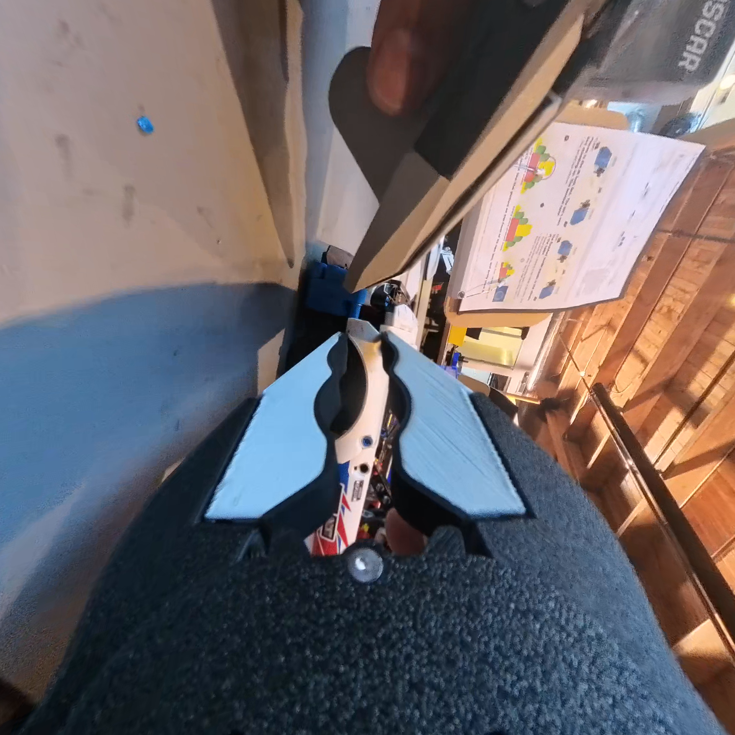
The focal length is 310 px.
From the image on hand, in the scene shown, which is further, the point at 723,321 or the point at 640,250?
the point at 723,321

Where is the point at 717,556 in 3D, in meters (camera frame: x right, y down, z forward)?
(3.236, 1.750, 2.851)

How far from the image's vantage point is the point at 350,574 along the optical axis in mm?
51

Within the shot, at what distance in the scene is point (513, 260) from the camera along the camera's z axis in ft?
1.772

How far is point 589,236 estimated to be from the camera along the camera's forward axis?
544mm

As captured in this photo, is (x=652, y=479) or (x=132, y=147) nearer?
(x=132, y=147)

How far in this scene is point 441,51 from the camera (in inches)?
3.24

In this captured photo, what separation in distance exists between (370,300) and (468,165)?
0.262ft

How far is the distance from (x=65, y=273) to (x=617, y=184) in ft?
2.293

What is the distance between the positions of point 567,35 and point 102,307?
126 millimetres

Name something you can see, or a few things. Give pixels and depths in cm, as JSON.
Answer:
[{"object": "white side panel", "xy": [372, 381], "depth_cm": 15.3}]

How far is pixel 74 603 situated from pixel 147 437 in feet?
0.149

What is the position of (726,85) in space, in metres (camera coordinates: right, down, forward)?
(4.779, -3.753, 4.110)

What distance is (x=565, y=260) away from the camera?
0.560m

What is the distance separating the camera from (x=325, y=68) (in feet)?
0.446

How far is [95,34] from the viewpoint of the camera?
6.1cm

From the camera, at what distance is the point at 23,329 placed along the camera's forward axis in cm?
6.1

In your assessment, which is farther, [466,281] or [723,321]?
[723,321]
